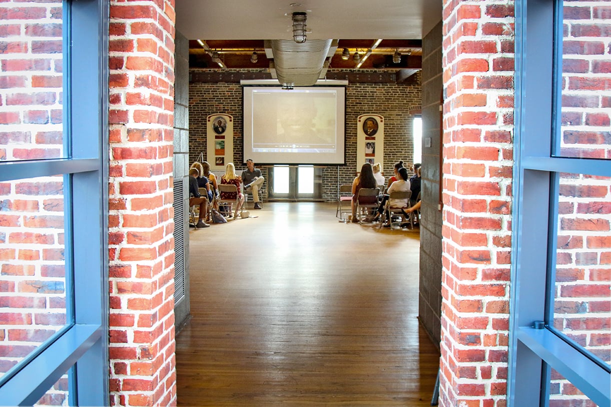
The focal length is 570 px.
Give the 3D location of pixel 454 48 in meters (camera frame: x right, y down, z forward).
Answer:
(0.67, -0.70, 2.54)

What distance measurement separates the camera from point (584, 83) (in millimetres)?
2262

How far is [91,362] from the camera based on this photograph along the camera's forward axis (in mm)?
2434

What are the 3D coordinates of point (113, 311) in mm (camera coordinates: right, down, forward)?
(-851, 481, 2512)

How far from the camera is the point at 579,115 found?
7.45 feet

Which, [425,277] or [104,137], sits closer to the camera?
[104,137]

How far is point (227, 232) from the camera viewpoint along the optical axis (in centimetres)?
1022

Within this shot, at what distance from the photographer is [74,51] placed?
2.32 metres

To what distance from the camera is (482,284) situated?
2.50 meters

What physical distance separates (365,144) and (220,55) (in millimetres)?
5050

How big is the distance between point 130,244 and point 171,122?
0.68 m

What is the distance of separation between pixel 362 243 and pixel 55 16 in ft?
24.1

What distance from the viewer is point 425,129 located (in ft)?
16.5

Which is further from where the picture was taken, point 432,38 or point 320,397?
point 432,38

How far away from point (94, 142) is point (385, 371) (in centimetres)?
259

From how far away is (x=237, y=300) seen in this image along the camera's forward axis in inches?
225

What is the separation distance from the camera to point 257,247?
8.75m

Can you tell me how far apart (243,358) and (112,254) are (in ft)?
6.42

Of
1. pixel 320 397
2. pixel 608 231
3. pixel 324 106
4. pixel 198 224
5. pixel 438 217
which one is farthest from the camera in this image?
pixel 324 106

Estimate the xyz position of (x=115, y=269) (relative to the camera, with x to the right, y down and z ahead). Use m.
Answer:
(-0.84, 0.29, 2.50)

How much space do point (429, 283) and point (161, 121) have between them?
3.03 metres

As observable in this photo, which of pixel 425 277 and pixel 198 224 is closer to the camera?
pixel 425 277

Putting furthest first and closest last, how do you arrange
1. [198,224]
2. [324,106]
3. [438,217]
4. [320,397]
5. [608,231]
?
[324,106], [198,224], [438,217], [320,397], [608,231]
